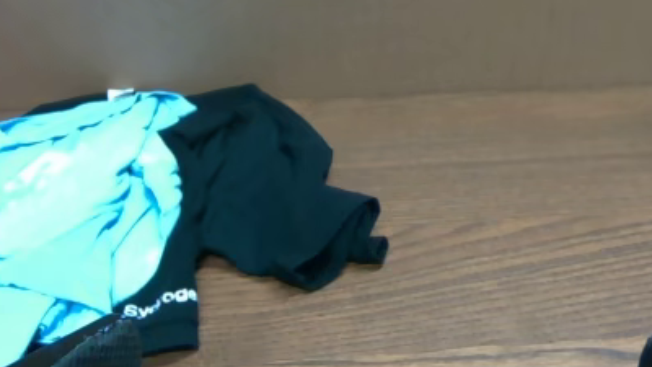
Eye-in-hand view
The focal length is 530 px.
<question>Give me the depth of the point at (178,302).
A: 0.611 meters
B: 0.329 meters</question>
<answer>B</answer>
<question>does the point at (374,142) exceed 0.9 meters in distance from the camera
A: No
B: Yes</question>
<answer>A</answer>
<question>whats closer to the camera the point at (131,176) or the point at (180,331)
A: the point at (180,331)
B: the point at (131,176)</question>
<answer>A</answer>
